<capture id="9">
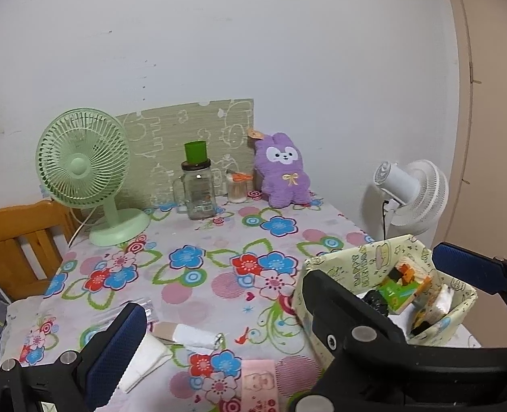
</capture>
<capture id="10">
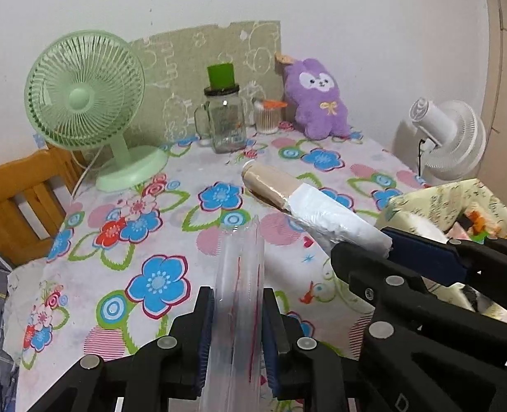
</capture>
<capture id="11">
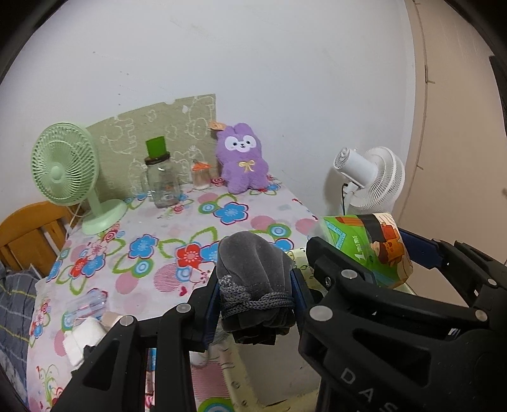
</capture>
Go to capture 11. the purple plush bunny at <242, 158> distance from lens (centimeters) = 51.4
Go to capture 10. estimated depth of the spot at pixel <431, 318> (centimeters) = 5.4
